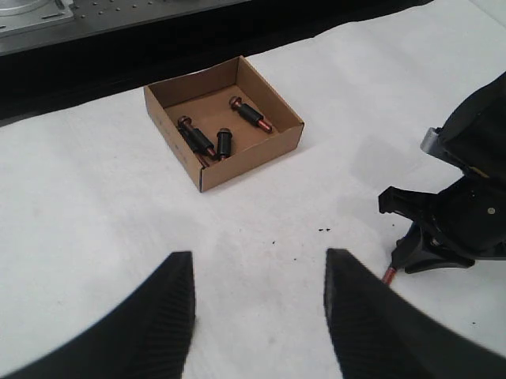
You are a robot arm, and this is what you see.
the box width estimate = 15.6 cm
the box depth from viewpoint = 46.8 cm
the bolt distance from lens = 43.1 cm
